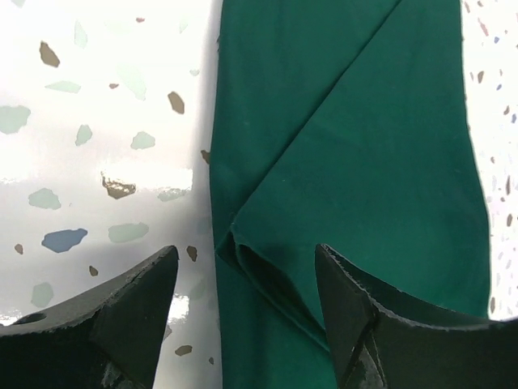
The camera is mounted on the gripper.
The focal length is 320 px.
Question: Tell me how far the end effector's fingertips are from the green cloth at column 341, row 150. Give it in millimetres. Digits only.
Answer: 124

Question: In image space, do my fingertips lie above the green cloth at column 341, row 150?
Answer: no

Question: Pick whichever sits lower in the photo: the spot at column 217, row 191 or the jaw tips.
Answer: the jaw tips

